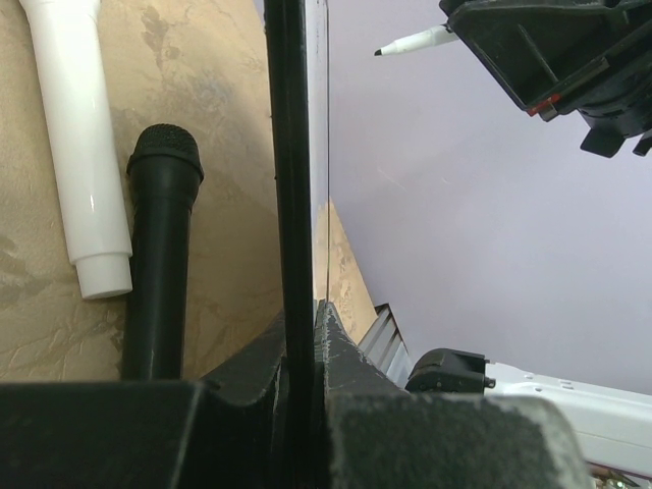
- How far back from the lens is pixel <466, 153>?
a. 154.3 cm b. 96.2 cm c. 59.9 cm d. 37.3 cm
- c. 59.9 cm
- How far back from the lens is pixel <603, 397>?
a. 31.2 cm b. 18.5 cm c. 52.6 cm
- a. 31.2 cm
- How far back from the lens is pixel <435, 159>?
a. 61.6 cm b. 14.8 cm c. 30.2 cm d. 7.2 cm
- a. 61.6 cm
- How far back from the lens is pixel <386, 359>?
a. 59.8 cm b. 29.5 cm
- a. 59.8 cm
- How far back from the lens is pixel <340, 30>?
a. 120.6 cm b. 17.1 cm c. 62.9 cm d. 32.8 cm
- c. 62.9 cm
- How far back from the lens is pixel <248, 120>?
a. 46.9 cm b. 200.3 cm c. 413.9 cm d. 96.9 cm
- a. 46.9 cm
